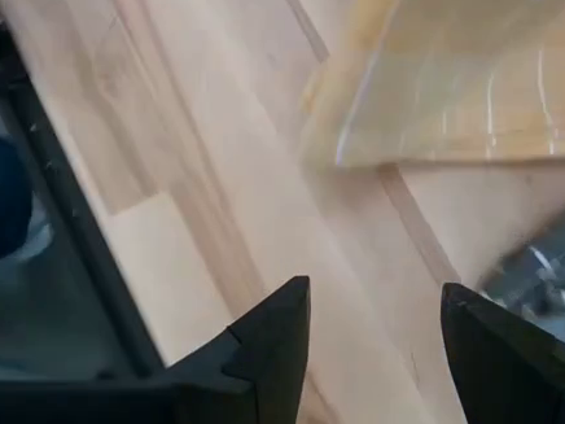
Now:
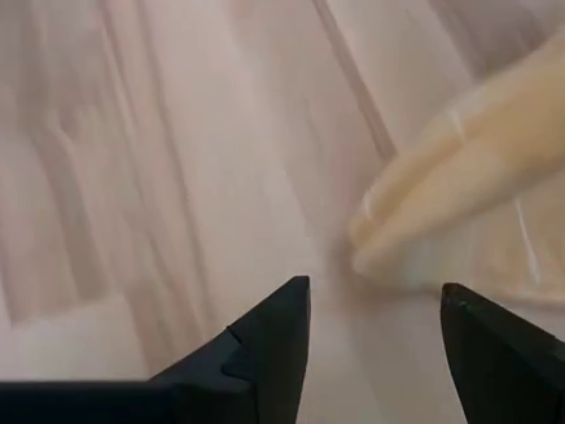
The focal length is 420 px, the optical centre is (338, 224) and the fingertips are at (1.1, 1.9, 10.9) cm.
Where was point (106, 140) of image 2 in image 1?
[135, 94]
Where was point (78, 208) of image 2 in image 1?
[129, 141]
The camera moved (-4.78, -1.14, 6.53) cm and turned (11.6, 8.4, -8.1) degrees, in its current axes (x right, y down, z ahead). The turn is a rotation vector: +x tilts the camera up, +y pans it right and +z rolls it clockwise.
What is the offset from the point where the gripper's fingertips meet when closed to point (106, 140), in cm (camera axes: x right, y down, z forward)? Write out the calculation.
Same point in image 1: (135, 94)
Lens distortion: small
Corrected for the turn = (135, 94) rotated by (-11.6, -8.4, 8.1) degrees = (81, 144)
Shift in x = 81 − 106 = -25 px
Pixels from centre = 81 − 338 = -257 px
Depth = (focal length × move right − pixels from centre × move ahead) / shift = (420 × (-4.78) − (-257) × 6.53) / (-25) = (-2007.6 − (-1678.21)) / (-25) = -329.39 / (-25) = 13.2 cm
Right of the camera = (x − centre x) × depth / focal length = (106 − 338) × 13.2 / 420 = -7.3 cm
Down from the camera = (y − centre y) × depth / focal length = (140 − 224) × 13.2 / 420 = -2.6 cm
Offset = (right, down, depth) − fingertips = (-7.3, -2.6, 13.2) − (1.1, 1.9, 10.9) = (-8.4, -4.5, 2.3) cm
Between the fingers? no
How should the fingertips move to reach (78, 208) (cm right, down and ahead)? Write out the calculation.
Same point in image 1: (129, 141)
Lens distortion: small
Corrected for the turn = (129, 141) rotated by (-11.6, -8.4, 8.1) degrees = (62, 189)
Shift in y = 189 − 208 = -19 px
Pixels from centre = 189 − 224 = -35 px
Depth = (focal length × move down − pixels from centre × move ahead) / shift = (420 × (-1.14) − (-35) × 6.53) / (-19) = (-478.8 − (-228.55)) / (-19) = -250.25 / (-19) = 13.2 cm
Right of the camera = (x − centre x) × depth / focal length = (78 − 338) × 13.2 / 420 = -8.2 cm
Down from the camera = (y − centre y) × depth / focal length = (208 − 224) × 13.2 / 420 = -0.5 cm
Offset = (right, down, depth) − fingertips = (-8.2, -0.5, 13.2) − (1.1, 1.9, 10.9) = (-9.3, -2.4, 2.3) cm
Between the fingers? no
